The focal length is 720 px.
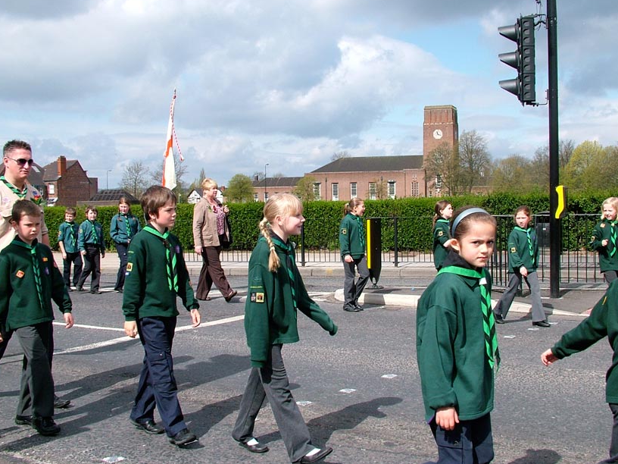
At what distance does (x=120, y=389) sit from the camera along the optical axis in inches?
253

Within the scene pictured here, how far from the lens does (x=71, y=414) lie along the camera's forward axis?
5713 mm

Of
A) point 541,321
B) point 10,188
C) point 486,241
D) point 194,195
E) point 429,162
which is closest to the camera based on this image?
point 486,241

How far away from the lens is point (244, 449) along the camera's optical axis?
4.79m

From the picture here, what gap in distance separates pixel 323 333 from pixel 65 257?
7733 mm

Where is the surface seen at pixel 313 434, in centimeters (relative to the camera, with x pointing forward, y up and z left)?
(503, -142, -3)

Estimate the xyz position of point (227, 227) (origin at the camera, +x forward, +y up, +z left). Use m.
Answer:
(12.01, 0.08, 1.36)

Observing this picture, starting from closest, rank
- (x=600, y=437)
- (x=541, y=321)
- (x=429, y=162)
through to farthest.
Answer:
(x=600, y=437), (x=541, y=321), (x=429, y=162)

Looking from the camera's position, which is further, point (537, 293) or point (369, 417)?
point (537, 293)

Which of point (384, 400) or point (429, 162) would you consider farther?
point (429, 162)

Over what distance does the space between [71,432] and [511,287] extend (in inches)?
234

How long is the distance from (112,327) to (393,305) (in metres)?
4.25

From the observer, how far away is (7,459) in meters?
4.70

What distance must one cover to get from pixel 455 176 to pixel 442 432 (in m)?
54.5

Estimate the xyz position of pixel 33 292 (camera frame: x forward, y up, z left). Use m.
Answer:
(5.25, -0.44, 2.00)

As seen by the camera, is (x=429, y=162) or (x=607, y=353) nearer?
(x=607, y=353)

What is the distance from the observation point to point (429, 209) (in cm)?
2200

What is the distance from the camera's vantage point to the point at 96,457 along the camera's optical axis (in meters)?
4.70

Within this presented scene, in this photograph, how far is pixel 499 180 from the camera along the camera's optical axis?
2195 inches

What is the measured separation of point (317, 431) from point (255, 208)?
19439 mm

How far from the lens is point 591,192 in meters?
21.0

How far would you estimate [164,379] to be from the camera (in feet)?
15.8

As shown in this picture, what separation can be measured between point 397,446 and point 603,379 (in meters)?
2.58
